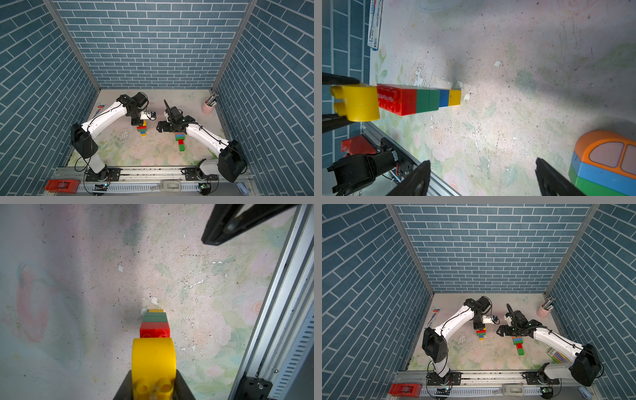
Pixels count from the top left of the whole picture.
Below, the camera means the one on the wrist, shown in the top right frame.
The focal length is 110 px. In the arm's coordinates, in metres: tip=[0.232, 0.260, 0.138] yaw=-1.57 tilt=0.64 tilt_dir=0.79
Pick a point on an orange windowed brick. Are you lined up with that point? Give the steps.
Orange windowed brick: at (607, 149)
Where the gripper would land if lowered vertically: (513, 128)
Gap right in the picture ≈ 0.114 m
Gap up in the picture ≈ -0.001 m
Picture right, in the arm's axes = (cos(yaw), sin(yaw)) = (cos(-1.57), sin(-1.57)) = (0.001, -1.000)
Picture up, in the arm's axes = (-sin(yaw), cos(yaw)) = (1.000, 0.001)
Move = gap right × picture right + gap up × picture up = 0.114 × (0.001, -1.000) + (-0.001) × (1.000, 0.001) = (-0.001, -0.114) m
New position = tip + move = (0.232, 0.260) + (-0.001, -0.114) = (0.231, 0.146) m
Distance to move = √((-0.001)² + (-0.114)²) = 0.114 m
Lined up (within 0.02 m)? 0.114 ≥ 0.02, so no
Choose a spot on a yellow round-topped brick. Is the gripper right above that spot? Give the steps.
Yellow round-topped brick: at (359, 101)
Where the gripper would land if lowered vertically: (513, 128)
Gap right in the picture ≈ -0.111 m
Gap up in the picture ≈ 0.049 m
Picture right, in the arm's axes = (cos(yaw), sin(yaw)) = (cos(-1.57), sin(-1.57)) = (0.001, -1.000)
Picture up, in the arm's axes = (-sin(yaw), cos(yaw)) = (1.000, 0.001)
Move = gap right × picture right + gap up × picture up = -0.111 × (0.001, -1.000) + 0.049 × (1.000, 0.001) = (0.049, 0.111) m
New position = tip + move = (0.232, 0.260) + (0.049, 0.111) = (0.281, 0.371) m
Distance to move = √(0.049² + 0.111²) = 0.121 m
Lined up (within 0.02 m)? 0.121 ≥ 0.02, so no
